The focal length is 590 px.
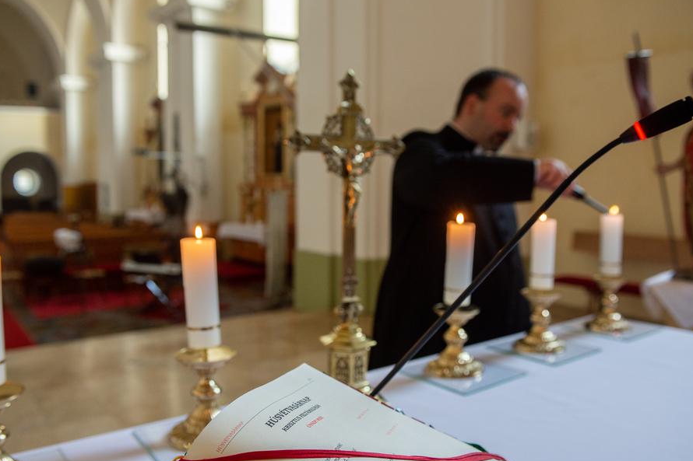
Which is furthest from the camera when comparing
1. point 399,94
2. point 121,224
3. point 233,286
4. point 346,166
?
point 121,224

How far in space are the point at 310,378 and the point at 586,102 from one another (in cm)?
500

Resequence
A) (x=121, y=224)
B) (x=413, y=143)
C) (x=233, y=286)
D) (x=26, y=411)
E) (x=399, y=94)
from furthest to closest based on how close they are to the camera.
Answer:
(x=121, y=224) > (x=233, y=286) > (x=399, y=94) > (x=26, y=411) > (x=413, y=143)

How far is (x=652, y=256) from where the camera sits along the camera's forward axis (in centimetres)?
478

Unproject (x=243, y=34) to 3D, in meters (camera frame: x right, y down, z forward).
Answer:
(-1.24, -2.35, 7.06)

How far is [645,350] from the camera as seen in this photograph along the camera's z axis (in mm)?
1724

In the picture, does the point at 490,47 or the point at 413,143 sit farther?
the point at 490,47

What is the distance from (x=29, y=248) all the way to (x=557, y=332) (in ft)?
25.0

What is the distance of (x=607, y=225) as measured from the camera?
1898mm

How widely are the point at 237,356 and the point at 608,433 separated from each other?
3.21 meters

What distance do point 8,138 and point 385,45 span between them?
1953 cm

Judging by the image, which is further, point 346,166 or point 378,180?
point 378,180

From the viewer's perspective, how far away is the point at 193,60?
9.61 m

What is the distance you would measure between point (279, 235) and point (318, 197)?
173 cm

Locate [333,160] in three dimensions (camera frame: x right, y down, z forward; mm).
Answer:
(-28, -150, 1264)

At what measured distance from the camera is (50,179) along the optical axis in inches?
887

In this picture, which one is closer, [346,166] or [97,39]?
[346,166]

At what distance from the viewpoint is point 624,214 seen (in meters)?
4.99

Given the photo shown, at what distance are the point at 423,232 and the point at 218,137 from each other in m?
8.28

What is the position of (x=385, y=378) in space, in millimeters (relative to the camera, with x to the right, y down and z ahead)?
(62, 236, 928)

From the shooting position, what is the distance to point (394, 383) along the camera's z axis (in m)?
1.40

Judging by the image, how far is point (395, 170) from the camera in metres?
2.16

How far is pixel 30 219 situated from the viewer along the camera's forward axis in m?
13.3
